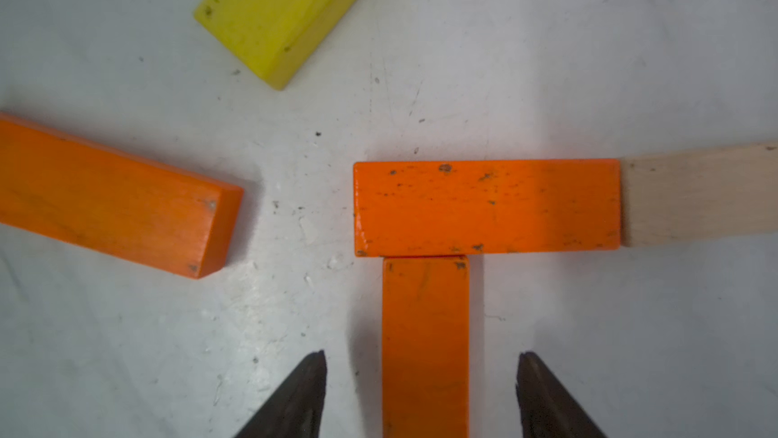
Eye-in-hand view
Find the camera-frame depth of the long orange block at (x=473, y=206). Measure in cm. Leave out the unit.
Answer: 9.7
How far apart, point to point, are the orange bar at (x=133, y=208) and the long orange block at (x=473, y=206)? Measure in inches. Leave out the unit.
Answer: 4.0
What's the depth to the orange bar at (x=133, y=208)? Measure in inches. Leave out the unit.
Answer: 3.5
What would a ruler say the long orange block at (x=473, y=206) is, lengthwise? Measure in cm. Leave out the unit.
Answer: 8.7
